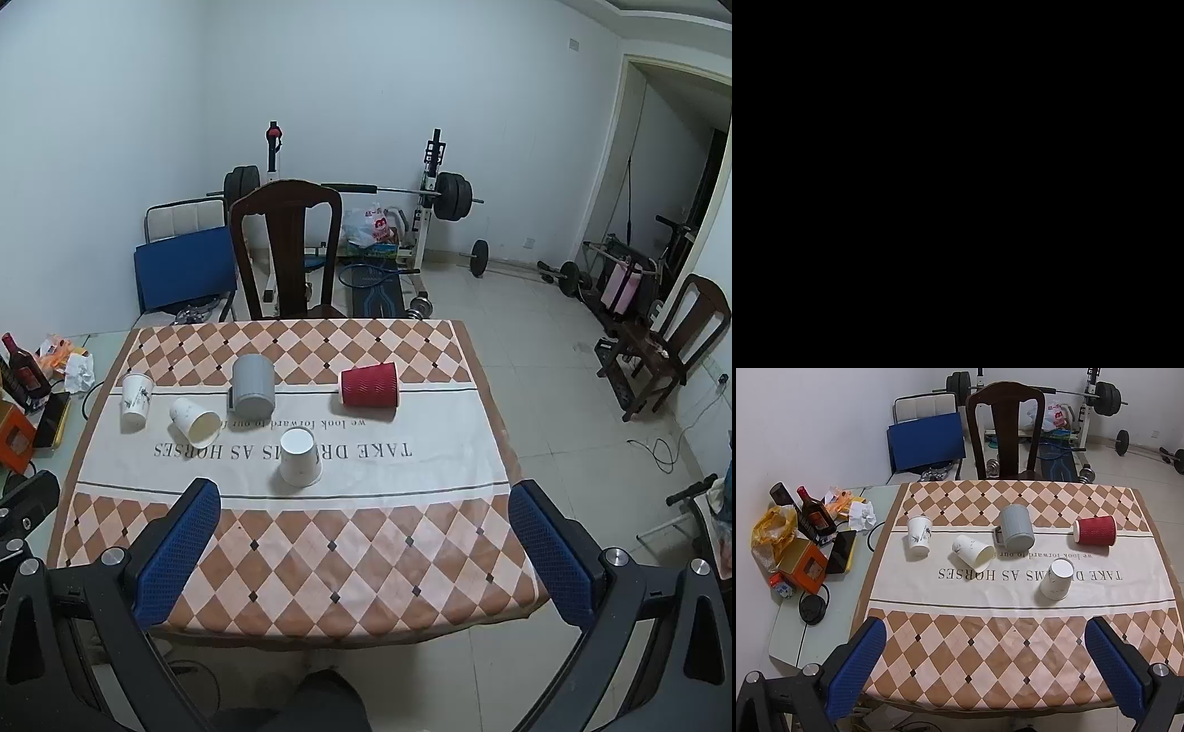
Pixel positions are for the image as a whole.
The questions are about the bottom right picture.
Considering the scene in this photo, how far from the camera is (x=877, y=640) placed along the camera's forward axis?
106 millimetres

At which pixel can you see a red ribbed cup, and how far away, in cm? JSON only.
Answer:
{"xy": [1096, 531], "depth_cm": 57.5}

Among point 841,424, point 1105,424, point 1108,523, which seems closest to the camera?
point 1108,523

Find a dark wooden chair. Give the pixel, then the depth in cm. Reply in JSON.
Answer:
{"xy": [1006, 429], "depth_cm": 116.6}

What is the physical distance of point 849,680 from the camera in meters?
0.078

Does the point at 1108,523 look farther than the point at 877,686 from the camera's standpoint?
Yes

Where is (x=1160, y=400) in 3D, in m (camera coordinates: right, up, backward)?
(2.157, 1.681, -1.586)

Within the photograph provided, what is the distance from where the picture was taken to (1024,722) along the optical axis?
88.9 centimetres

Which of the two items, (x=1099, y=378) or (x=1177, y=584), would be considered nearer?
(x=1177, y=584)

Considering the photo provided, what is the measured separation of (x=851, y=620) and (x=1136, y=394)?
9.862ft

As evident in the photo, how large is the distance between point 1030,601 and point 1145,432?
285.0cm

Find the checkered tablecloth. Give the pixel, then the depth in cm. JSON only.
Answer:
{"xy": [1022, 659], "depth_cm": 47.4}

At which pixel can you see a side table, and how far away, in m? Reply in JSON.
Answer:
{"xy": [833, 603], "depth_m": 0.617}

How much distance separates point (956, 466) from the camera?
1.438 m

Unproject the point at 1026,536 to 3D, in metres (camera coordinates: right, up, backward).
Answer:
(0.163, 0.034, -0.581)

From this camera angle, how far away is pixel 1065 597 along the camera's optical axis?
21.40 inches

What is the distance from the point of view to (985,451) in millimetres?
2283

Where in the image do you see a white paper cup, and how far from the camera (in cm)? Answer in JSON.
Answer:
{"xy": [919, 538], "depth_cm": 63.8}

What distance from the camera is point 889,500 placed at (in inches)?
33.19

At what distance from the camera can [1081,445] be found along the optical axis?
2.014 m

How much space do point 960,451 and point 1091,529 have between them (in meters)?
1.064

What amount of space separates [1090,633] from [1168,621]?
613 mm

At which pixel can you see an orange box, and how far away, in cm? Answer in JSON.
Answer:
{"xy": [803, 566], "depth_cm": 57.6}
